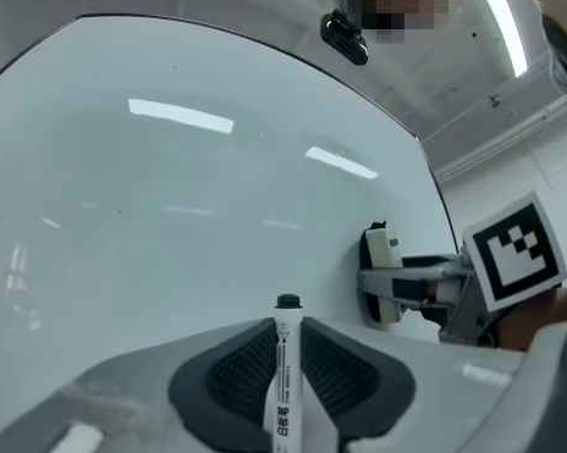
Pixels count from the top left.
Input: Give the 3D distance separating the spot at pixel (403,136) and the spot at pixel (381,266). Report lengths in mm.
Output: approximately 553 mm
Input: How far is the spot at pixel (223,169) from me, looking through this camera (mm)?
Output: approximately 186 mm
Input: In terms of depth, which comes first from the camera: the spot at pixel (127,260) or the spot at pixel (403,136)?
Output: the spot at pixel (127,260)
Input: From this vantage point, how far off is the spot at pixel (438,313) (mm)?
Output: approximately 162 mm
